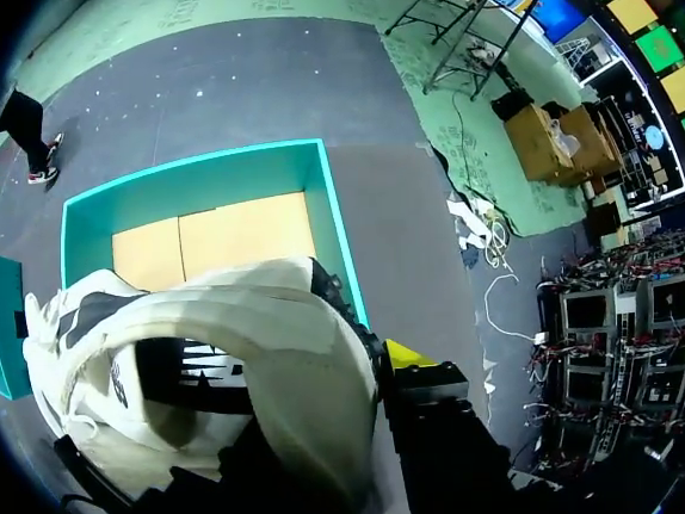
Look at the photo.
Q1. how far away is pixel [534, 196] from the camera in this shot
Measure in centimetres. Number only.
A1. 170.5

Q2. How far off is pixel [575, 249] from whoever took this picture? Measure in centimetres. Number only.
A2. 184.3

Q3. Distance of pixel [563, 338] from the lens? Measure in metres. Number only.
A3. 1.260

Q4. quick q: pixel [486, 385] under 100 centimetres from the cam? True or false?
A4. False.

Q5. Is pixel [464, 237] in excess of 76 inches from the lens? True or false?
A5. False.

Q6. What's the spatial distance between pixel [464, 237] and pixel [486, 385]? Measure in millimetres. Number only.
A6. 990

